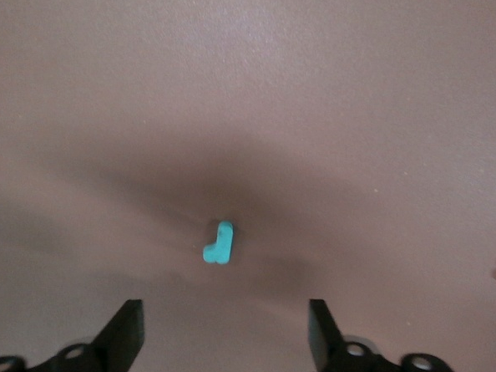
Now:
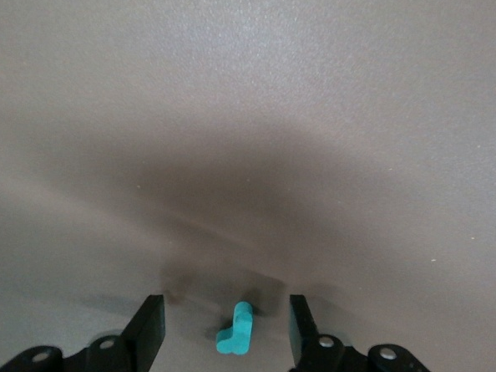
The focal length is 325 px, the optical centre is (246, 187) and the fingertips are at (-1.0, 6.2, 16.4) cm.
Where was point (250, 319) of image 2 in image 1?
[231, 234]
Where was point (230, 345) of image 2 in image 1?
[214, 255]
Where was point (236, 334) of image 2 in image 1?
[219, 245]
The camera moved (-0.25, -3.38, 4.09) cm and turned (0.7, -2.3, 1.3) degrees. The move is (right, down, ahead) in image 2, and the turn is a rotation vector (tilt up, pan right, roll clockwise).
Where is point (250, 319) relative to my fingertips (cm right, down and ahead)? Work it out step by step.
In image 1: (231, 234)
Lens distortion: small
Without the rotation = (231, 234) rotated by (-0.7, 2.3, -1.3) degrees = (245, 238)
Disparity in y = 238 − 319 = -81 px
Pixels from centre = 238 − 187 = 51 px
Depth = (focal length × move down − pixels from centre × move ahead) / disparity = (325 × (-3.38) − 51 × 4.09) / (-81) = (-1098.5 − 208.59) / (-81) = -1307.09 / (-81) = 16.1 cm
Right of the camera = (x − centre x) × depth / focal length = (250 − 246) × 16.1 / 325 = 0.2 cm
Down from the camera = (y − centre y) × depth / focal length = (319 − 187) × 16.1 / 325 = 6.5 cm
Offset = (right, down, depth) − fingertips = (0.2, 6.5, 16.1) − (-1.0, 6.2, 16.4) = (1.2, 0.3, -0.3) cm
If I closed now, would that point be between the fingertips? yes
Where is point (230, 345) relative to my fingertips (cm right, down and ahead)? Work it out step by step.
In image 1: (214, 255)
Lens distortion: small
Without the rotation = (214, 255) rotated by (-0.7, 2.3, -1.3) degrees = (229, 260)
Disparity in y = 260 − 345 = -85 px
Pixels from centre = 260 − 187 = 73 px
Depth = (focal length × move down − pixels from centre × move ahead) / disparity = (325 × (-3.38) − 73 × 4.09) / (-85) = (-1098.5 − 298.57) / (-85) = -1397.07 / (-85) = 16.4 cm
Right of the camera = (x − centre x) × depth / focal length = (230 − 246) × 16.4 / 325 = -0.8 cm
Down from the camera = (y − centre y) × depth / focal length = (345 − 187) × 16.4 / 325 = 8.0 cm
Offset = (right, down, depth) − fingertips = (-0.8, 8.0, 16.4) − (-1.0, 6.2, 16.4) = (0.2, 1.8, 0.0) cm
If I closed now, would that point be between the fingertips? no
